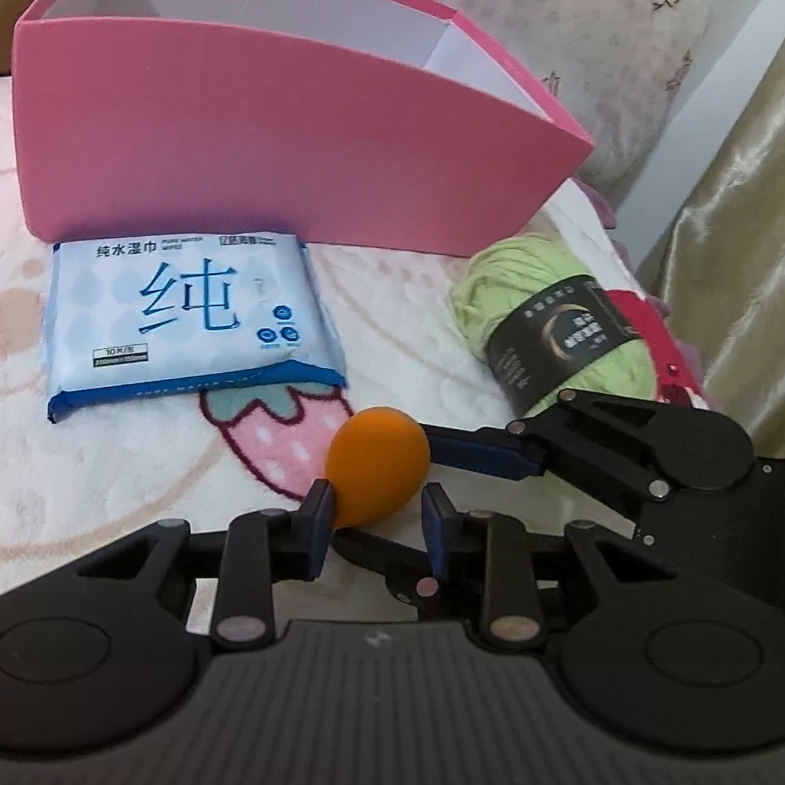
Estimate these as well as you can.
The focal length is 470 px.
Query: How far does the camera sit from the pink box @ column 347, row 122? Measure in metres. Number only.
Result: 0.172
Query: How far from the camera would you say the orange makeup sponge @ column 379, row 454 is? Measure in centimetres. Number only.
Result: 16.1
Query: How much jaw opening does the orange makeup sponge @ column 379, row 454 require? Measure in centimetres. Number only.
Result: 3.8
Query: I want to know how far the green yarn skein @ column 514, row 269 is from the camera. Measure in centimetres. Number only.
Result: 21.8
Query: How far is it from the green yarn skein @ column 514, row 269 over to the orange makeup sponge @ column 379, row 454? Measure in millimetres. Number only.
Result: 120
